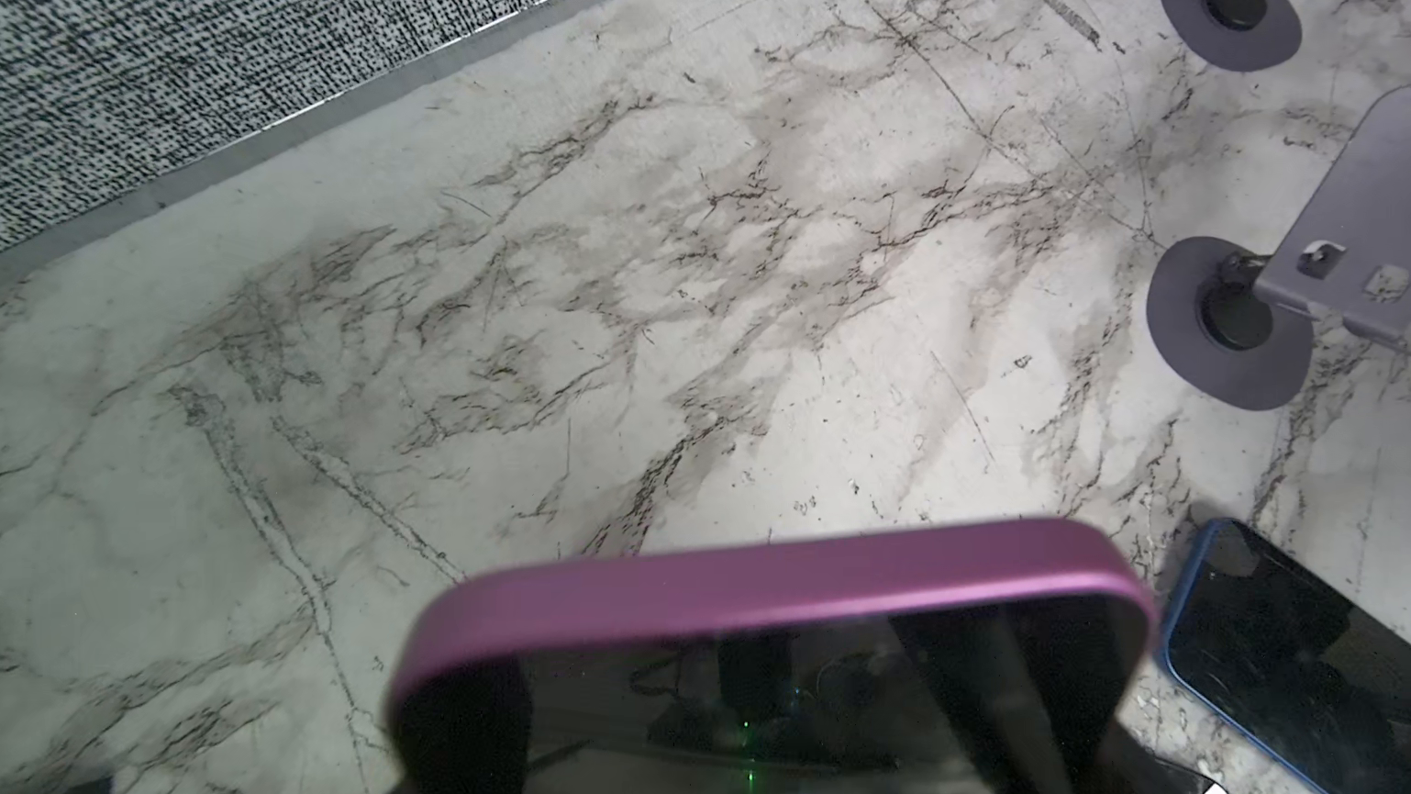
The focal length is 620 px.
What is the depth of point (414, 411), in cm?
26.1
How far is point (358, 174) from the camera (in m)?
0.29
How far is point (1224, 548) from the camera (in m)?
0.26
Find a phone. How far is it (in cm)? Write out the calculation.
Pixel: (1303, 671)
Endpoints: (1296, 774), (1399, 638)
Span in the image = sqrt((1399 - 1296)**2 + (774 - 638)**2) = 171 px
Physical span ~ 7.2 cm
Depth = focal length * physical span / span in the image = 620 * 7.2 / 171 = 26.1 cm
